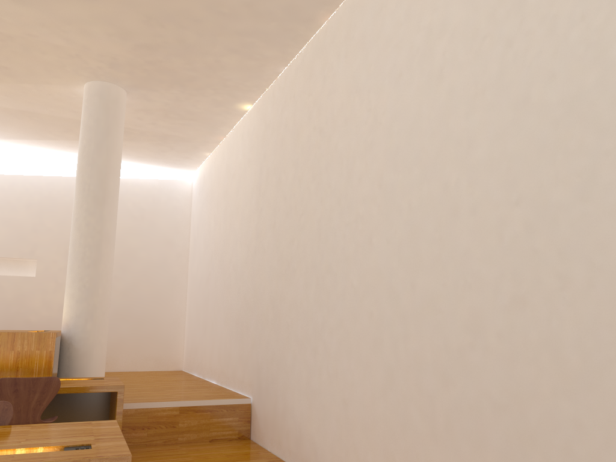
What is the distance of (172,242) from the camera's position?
28.7ft

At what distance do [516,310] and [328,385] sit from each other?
182 centimetres

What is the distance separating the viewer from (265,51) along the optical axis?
4740mm

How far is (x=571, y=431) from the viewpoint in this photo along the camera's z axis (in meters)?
1.86

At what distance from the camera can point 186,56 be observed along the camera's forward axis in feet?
16.2

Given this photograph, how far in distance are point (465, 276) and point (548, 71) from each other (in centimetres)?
93

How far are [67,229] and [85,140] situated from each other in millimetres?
3196

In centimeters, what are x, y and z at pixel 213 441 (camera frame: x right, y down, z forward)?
(-88, 195, 494)

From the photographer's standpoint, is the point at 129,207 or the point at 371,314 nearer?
the point at 371,314

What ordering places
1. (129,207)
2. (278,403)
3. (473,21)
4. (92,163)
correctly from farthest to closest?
1. (129,207)
2. (92,163)
3. (278,403)
4. (473,21)

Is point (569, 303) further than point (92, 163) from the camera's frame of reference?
No

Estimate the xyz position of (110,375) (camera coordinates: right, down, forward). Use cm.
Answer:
(-279, 203, 752)

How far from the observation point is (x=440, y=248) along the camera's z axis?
8.64ft

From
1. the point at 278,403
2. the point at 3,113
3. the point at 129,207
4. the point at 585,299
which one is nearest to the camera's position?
the point at 585,299

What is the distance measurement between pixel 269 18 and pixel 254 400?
3.40 meters

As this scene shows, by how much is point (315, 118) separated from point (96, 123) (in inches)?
99.1

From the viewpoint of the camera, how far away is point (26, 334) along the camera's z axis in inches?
177

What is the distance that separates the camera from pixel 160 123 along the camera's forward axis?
6679 millimetres

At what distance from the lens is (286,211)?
4692mm

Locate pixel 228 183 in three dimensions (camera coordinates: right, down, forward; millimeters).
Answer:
(-1007, -597, 6739)

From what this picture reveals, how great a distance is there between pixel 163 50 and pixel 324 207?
2.24 metres

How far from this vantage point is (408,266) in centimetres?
288

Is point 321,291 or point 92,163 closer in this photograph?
point 321,291
